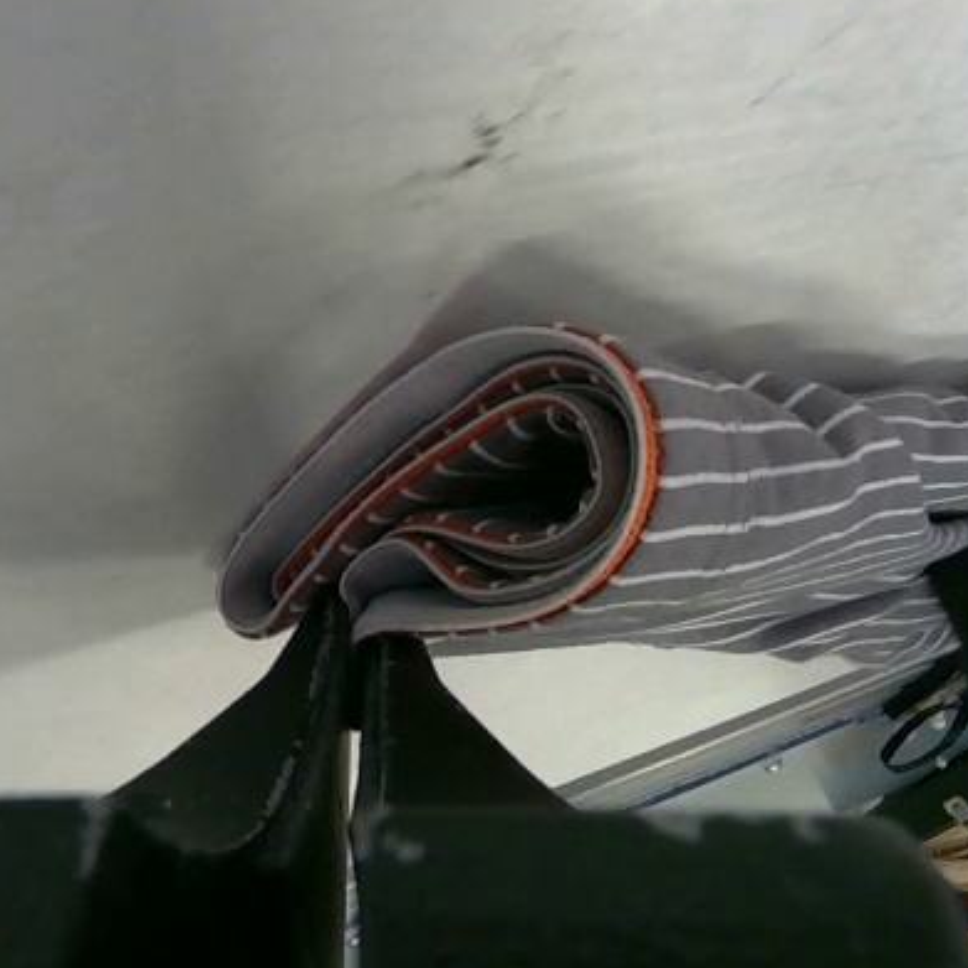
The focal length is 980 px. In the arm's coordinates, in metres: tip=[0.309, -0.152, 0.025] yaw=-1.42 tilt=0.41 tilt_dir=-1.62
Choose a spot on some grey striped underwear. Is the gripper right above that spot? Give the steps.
Grey striped underwear: at (533, 486)
Where the gripper would land: (337, 539)
Gap right in the image ≈ 0.028 m
Gap up in the image ≈ 0.015 m
Image right, in the arm's axes = (cos(yaw), sin(yaw)) = (cos(-1.42), sin(-1.42)) = (0.150, -0.989)
Image up, in the arm's axes = (-sin(yaw), cos(yaw)) = (0.989, 0.150)
Move = gap right * image right + gap up * image up = 0.028 * (0.150, -0.989) + 0.015 * (0.989, 0.150) = (0.019, -0.025) m
New position = tip + move = (0.309, -0.152) + (0.019, -0.025) = (0.328, -0.177) m
Distance to move = sqrt(0.019^2 + (-0.025)^2) = 0.031 m
Lined up (within 0.02 m)? 0.031 >= 0.02, so no
